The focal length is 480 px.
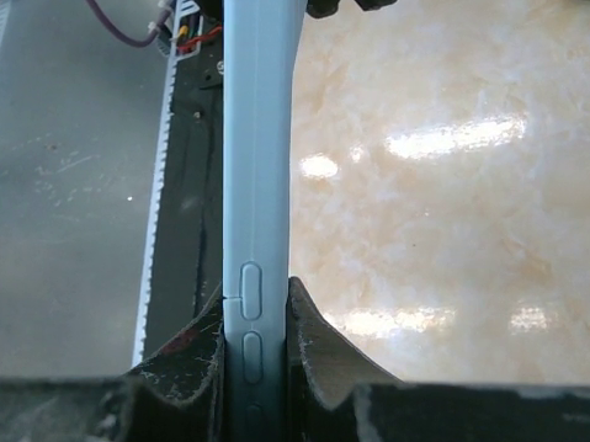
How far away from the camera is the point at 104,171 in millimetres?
511

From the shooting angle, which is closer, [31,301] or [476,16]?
[476,16]

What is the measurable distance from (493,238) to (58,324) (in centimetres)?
41.3

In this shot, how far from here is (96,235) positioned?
489 millimetres

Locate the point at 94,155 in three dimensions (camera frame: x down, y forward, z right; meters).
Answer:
(-0.072, 0.526, -0.223)

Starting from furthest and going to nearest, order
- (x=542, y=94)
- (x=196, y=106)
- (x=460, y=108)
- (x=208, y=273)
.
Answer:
(x=196, y=106)
(x=208, y=273)
(x=460, y=108)
(x=542, y=94)

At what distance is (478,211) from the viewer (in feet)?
1.091

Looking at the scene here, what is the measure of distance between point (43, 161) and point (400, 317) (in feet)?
1.508

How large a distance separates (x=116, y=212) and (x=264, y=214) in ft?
1.432

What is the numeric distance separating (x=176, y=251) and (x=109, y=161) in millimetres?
152

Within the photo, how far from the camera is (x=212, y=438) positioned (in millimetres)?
70

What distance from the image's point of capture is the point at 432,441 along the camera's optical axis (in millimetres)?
32

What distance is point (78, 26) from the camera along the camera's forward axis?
61.7 centimetres

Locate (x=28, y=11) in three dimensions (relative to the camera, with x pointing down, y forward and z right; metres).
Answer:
(-0.306, 0.686, -0.389)

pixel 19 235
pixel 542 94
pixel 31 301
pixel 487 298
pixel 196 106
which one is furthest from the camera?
pixel 19 235

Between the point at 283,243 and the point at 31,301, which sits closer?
the point at 283,243

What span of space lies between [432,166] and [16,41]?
63.7cm

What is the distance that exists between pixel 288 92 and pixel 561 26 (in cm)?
34.0

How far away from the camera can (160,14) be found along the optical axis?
0.538m

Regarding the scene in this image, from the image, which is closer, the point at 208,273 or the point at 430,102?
the point at 430,102

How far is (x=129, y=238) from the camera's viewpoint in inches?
18.40

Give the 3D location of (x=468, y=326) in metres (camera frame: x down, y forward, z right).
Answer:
(0.069, 0.315, 0.112)

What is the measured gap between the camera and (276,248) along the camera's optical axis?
0.288 ft
